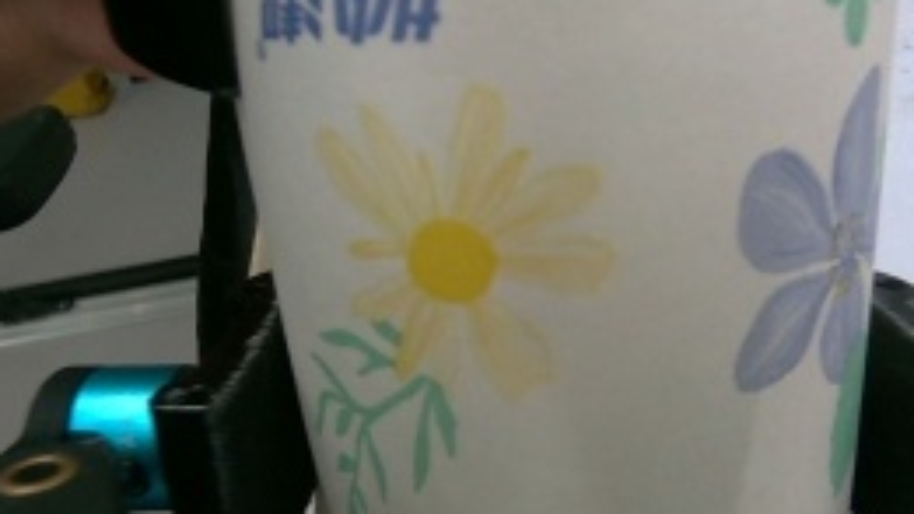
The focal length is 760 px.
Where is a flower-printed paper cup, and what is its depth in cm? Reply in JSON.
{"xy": [562, 120], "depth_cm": 6.1}
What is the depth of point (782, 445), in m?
0.074
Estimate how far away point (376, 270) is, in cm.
7.0
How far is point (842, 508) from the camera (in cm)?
8.5
